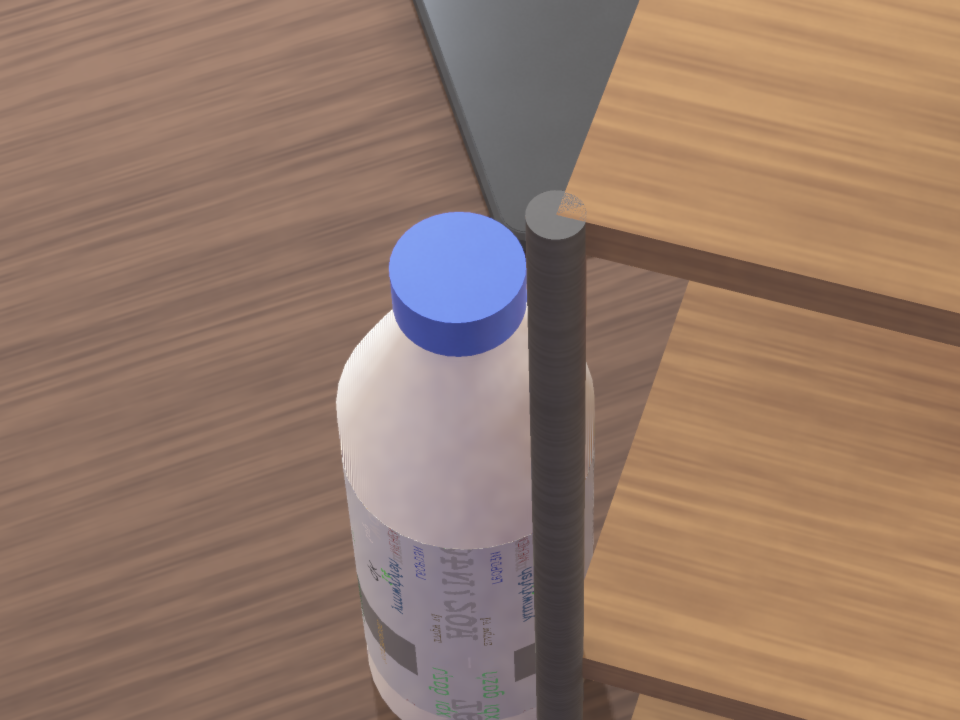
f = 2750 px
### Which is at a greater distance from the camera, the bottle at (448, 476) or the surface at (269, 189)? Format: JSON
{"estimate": "surface at (269, 189)"}

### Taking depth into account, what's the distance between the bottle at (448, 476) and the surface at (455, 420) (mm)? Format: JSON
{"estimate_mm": 15}

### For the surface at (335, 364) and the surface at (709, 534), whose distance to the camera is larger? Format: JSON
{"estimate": "surface at (335, 364)"}

